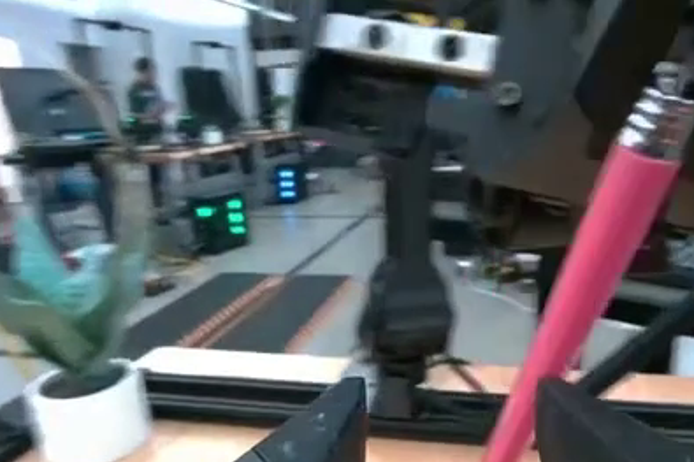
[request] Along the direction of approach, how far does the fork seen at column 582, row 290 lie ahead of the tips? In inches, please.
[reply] 0.4 inches or so.
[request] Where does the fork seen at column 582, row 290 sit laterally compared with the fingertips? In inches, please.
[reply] Looks like 1.0 inches right.
